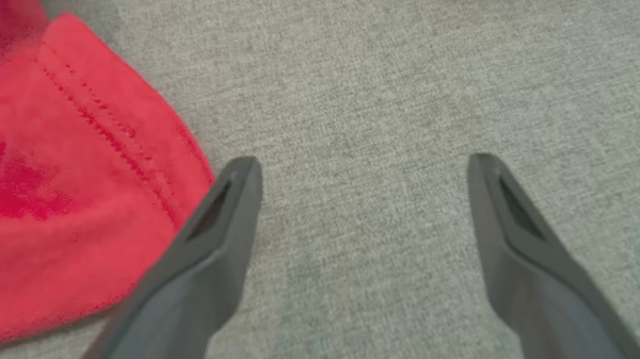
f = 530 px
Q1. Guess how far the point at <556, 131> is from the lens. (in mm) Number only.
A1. 140

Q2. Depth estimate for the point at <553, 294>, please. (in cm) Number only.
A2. 7.6

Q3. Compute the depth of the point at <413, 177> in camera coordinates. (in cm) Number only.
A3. 13.7

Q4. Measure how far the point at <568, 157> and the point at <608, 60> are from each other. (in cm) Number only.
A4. 4.0

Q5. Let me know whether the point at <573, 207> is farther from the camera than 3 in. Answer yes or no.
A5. Yes

